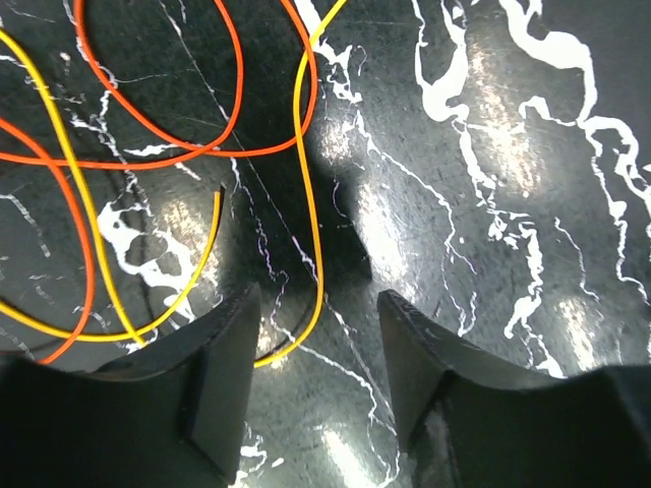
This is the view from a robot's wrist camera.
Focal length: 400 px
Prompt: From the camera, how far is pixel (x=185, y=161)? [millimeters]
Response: Close to 144 millimeters.

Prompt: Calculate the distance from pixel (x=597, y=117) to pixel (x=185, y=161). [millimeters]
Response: Best guess: 160 millimeters.

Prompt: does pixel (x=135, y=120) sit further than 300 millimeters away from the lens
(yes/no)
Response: no

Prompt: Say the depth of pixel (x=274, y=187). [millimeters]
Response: I'd estimate 150 millimeters.

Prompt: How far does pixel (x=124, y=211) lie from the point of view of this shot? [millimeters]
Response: 147 millimeters.

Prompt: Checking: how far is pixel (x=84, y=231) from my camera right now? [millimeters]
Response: I'd estimate 148 millimeters.

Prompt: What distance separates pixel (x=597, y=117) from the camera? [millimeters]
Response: Looks like 155 millimeters.

